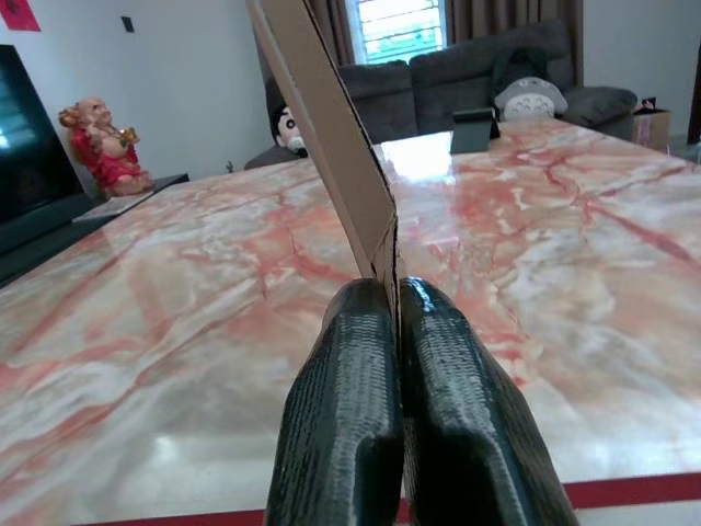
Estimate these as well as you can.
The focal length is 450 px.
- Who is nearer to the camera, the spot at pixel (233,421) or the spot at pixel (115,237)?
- The spot at pixel (233,421) is closer.
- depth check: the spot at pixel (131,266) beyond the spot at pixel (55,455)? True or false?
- True.
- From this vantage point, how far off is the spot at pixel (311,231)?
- 551 millimetres, roughly.
